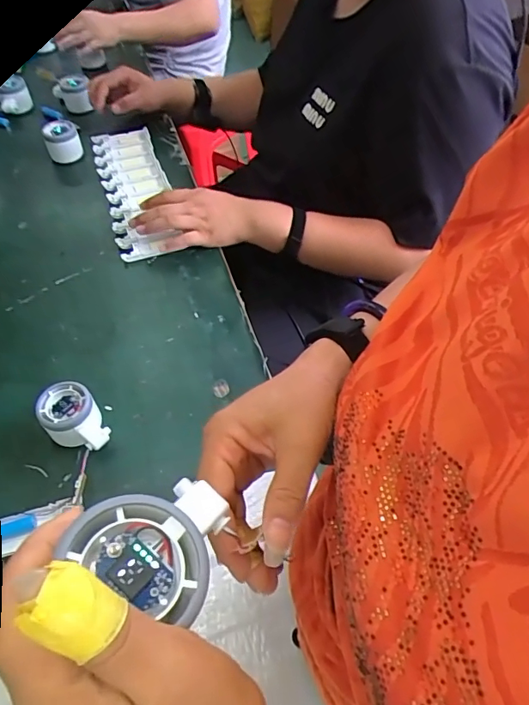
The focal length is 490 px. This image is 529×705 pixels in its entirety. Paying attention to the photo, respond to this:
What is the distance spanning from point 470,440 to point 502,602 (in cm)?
5.7

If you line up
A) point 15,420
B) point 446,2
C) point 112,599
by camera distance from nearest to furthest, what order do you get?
point 112,599 < point 15,420 < point 446,2

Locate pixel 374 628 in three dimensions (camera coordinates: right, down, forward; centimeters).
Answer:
(4.5, 11.2, 19.7)

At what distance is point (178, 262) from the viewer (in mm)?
727

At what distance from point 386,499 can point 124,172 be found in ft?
2.53

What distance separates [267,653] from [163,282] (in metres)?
0.48

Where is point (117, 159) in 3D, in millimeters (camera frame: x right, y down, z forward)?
(-258, -338, 854)

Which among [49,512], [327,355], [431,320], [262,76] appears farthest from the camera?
[262,76]

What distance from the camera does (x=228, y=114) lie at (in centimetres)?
101.6

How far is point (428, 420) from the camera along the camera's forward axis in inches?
8.31

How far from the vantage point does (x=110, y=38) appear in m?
0.99

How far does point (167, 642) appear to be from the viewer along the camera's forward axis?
15.9 centimetres

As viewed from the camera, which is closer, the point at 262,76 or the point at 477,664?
the point at 477,664

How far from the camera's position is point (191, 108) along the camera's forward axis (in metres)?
0.93

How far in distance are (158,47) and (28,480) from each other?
102.6cm

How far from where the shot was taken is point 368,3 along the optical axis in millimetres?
723

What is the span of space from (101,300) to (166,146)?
0.37 m

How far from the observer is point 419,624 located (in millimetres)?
186

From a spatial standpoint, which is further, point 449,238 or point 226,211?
point 226,211

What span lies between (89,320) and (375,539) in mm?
545

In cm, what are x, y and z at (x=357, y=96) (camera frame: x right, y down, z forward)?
(13.7, -37.6, 71.4)

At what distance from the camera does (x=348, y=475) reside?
23.0 cm

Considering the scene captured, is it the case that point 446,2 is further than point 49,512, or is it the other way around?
point 446,2
